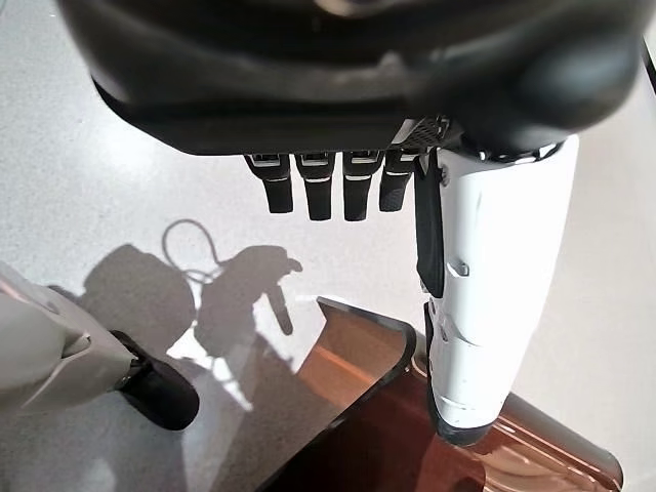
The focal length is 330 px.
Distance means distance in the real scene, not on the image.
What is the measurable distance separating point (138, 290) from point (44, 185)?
0.686ft

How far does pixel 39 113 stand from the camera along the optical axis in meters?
0.511

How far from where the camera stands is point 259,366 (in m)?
0.534

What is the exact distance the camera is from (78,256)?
482mm

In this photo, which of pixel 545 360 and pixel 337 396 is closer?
pixel 337 396

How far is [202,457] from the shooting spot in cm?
47.9

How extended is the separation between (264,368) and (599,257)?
104.7 cm

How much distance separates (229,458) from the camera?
1.609ft

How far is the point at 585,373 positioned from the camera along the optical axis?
2.938 feet

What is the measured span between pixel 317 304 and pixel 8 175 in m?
0.503

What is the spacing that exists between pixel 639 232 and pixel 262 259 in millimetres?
1283

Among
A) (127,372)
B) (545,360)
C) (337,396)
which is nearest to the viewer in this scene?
(127,372)

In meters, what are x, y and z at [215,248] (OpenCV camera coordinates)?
(-0.200, 0.013, 0.550)

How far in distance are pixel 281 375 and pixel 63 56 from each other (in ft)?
2.084

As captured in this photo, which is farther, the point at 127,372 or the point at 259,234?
the point at 259,234

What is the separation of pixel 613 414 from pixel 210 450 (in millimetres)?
1052

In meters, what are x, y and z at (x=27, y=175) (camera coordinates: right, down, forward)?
(-0.456, -0.096, 0.486)

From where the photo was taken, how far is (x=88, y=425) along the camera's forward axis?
1.455 feet

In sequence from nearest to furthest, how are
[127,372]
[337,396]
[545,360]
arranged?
1. [127,372]
2. [337,396]
3. [545,360]

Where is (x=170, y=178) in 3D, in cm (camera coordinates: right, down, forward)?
(-27.5, -10.3, 55.1)

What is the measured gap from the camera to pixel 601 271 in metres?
0.999

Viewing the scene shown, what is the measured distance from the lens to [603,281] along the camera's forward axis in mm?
993
